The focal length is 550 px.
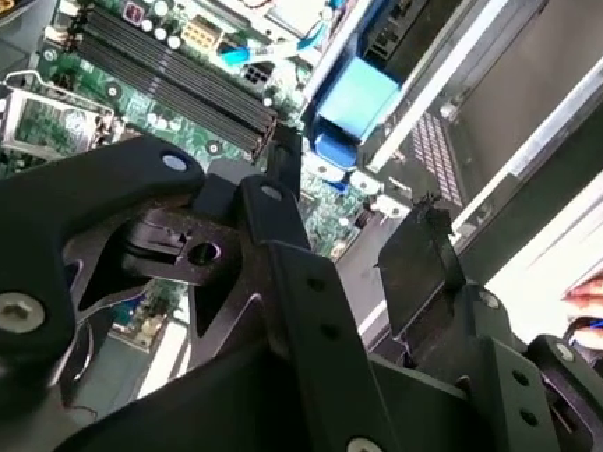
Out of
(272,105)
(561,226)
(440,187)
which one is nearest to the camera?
(440,187)

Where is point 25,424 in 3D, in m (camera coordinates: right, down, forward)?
(-0.032, 0.023, 0.064)

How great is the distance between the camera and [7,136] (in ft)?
1.21

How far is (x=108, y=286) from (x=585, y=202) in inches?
15.16

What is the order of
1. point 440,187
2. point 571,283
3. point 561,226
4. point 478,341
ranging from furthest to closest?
point 571,283 → point 561,226 → point 440,187 → point 478,341

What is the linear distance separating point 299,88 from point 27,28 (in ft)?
0.60

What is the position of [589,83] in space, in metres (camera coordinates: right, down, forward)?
(0.100, -0.050, 0.187)

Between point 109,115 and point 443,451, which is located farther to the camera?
point 109,115

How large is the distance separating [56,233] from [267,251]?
3.2 centimetres

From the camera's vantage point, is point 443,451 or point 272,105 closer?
point 443,451

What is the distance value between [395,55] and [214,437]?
170 millimetres

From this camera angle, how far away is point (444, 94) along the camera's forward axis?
36.2 cm

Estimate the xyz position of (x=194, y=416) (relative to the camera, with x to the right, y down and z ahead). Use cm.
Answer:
(-1.3, 2.3, 6.7)

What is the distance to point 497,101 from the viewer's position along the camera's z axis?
0.31 metres

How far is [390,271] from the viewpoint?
148 mm

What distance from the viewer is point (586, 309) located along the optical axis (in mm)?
420

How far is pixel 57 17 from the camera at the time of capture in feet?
1.07

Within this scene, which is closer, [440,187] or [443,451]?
[443,451]

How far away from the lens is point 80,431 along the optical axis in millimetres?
63

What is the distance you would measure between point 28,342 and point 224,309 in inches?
1.72

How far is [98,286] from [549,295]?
0.42m

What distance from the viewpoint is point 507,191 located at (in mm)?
208

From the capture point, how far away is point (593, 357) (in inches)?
16.41
